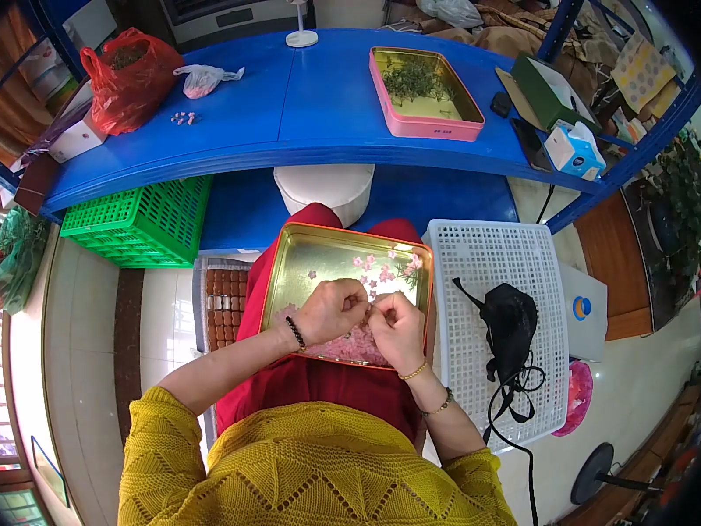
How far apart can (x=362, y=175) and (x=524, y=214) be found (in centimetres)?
95.8

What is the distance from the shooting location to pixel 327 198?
771 millimetres

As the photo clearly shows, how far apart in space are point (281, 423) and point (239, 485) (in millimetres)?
124

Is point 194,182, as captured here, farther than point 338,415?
Yes

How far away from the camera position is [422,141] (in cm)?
52.5

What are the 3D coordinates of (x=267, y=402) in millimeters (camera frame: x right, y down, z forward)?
(-109, 188, 315)

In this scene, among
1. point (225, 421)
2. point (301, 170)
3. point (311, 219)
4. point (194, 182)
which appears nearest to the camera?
point (225, 421)

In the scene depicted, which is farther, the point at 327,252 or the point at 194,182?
the point at 194,182

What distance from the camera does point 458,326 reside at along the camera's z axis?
614 millimetres

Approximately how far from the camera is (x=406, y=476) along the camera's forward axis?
7.17 inches

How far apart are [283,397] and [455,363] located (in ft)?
1.442

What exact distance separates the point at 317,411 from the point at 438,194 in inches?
37.97

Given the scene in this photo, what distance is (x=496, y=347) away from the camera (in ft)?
1.827

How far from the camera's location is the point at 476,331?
0.616 m

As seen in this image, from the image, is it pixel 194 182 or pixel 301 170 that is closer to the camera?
pixel 301 170

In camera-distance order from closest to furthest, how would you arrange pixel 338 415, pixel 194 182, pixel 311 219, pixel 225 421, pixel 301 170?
pixel 338 415 → pixel 225 421 → pixel 311 219 → pixel 301 170 → pixel 194 182

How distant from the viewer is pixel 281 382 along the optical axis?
0.341 m

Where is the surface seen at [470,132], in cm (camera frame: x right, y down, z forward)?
(25.4, -26.9, 47.1)

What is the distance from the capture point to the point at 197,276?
0.500 metres

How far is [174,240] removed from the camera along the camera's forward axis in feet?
2.536

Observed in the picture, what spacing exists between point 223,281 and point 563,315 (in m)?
0.949

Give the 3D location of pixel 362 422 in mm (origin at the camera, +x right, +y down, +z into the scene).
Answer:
(17, 189, 279)

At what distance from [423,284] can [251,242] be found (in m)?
0.722
